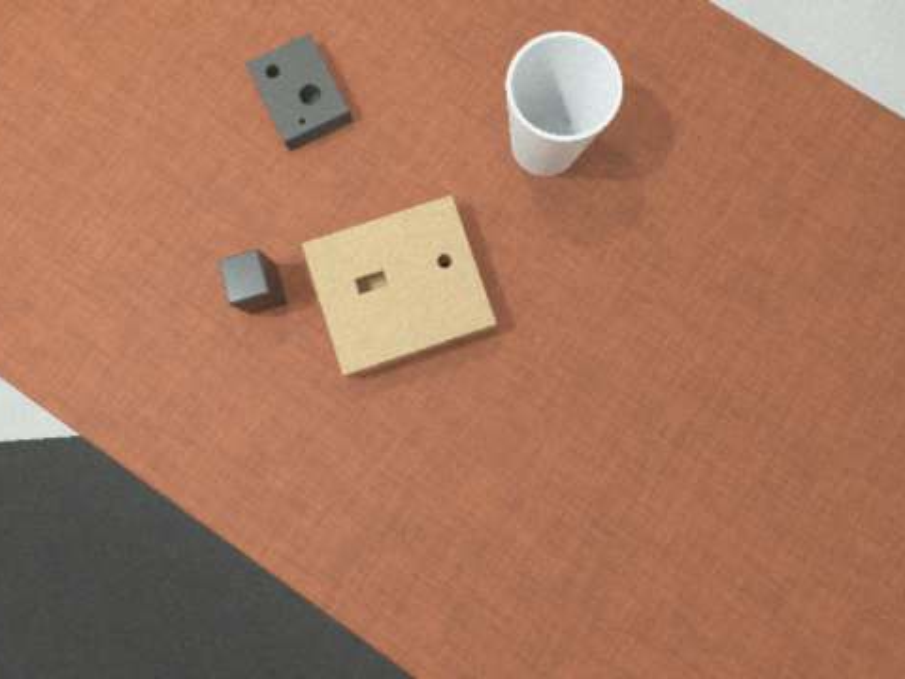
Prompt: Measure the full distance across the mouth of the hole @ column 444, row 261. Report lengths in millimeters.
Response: approx. 11 millimetres

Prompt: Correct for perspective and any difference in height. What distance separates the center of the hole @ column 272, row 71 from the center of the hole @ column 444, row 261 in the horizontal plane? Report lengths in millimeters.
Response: approx. 207 millimetres

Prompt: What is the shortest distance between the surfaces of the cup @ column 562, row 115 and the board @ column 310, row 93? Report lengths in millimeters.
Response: approx. 126 millimetres

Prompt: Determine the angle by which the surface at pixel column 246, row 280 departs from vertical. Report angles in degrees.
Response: approx. 90 deg

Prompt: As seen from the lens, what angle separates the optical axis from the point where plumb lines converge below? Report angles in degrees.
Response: approx. 7 deg

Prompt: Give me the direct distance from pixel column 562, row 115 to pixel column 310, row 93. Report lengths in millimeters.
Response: approx. 205 millimetres

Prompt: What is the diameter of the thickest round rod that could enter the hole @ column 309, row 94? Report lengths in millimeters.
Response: approx. 18 millimetres

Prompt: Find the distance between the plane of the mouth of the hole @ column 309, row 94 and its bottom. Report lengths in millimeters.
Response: approx. 14 millimetres

